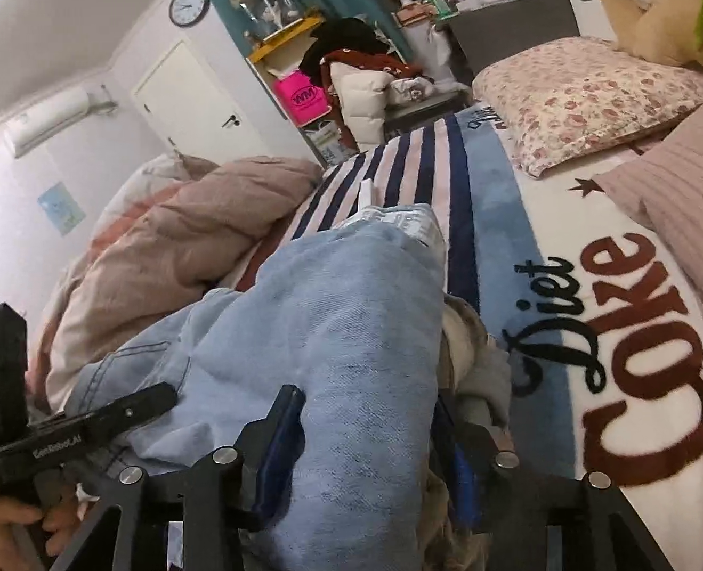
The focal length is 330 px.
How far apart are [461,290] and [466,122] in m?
0.558

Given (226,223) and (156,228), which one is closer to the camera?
(156,228)

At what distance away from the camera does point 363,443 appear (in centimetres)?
7.9

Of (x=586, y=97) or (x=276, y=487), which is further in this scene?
(x=586, y=97)

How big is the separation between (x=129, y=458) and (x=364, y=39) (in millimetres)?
1845

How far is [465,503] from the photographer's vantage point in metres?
0.062

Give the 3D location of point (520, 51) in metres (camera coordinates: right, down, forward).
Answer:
(0.486, -0.709, 0.690)

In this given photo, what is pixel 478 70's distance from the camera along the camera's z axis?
2.610ft

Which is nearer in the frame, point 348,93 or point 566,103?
point 566,103

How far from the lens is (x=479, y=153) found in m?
0.516

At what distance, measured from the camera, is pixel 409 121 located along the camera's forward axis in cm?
140.2

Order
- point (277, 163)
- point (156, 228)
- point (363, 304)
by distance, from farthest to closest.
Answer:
point (277, 163)
point (156, 228)
point (363, 304)

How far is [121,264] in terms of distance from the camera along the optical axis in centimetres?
52.0

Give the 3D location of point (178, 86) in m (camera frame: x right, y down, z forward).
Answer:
(-1.628, -1.917, 2.365)

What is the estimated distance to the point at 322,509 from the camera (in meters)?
0.066

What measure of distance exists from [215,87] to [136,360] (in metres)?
3.037

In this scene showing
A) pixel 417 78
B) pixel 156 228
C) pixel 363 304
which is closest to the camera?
pixel 363 304

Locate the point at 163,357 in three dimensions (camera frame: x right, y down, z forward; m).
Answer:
(-0.147, 0.053, 0.221)

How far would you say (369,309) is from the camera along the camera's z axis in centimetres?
10.9

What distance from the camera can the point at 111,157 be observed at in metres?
2.261

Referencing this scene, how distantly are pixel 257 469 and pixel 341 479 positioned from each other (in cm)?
2.1

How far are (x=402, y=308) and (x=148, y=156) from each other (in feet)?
11.528

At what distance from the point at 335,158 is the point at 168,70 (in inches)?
76.97
